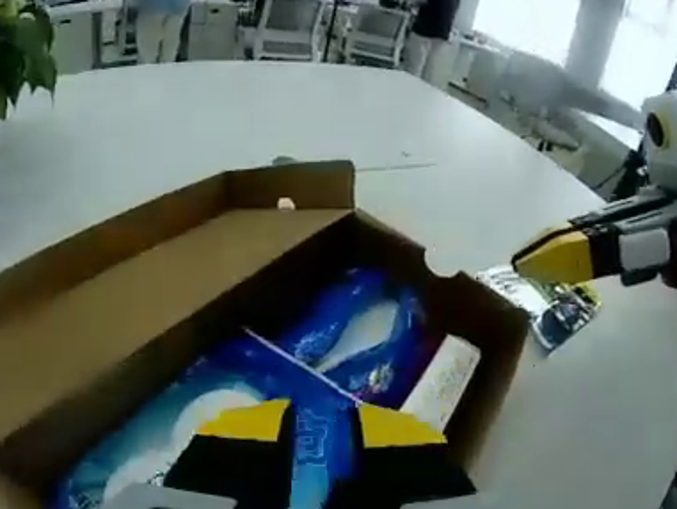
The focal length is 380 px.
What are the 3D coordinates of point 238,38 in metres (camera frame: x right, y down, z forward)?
(-0.758, -1.655, 2.465)

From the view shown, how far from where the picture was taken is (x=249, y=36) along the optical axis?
7.498 feet

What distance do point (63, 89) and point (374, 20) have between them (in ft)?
8.990

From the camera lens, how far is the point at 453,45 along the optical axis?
10.458ft

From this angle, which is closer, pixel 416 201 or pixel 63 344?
pixel 63 344

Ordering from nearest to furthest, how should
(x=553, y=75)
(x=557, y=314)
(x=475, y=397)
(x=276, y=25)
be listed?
1. (x=475, y=397)
2. (x=557, y=314)
3. (x=276, y=25)
4. (x=553, y=75)

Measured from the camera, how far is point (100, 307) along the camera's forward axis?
0.205 m

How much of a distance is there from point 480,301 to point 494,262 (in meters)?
0.198

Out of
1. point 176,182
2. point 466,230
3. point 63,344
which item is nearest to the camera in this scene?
point 63,344

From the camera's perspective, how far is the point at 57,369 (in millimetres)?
143

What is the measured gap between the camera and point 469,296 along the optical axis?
25.1 centimetres

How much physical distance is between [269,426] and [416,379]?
0.490 ft

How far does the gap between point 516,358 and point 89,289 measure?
300mm

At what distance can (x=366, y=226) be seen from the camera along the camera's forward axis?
275mm

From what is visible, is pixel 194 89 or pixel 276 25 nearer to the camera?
pixel 194 89

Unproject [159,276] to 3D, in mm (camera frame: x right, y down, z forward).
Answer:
(-123, 17, 237)

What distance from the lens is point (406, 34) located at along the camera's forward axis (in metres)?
2.886

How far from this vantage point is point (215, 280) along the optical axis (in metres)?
0.210

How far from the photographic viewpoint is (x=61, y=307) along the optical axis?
0.710ft

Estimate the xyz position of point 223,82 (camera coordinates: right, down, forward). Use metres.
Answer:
(-0.248, -0.368, 0.719)

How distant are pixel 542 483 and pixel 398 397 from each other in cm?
15.6

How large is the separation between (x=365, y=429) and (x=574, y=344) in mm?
359
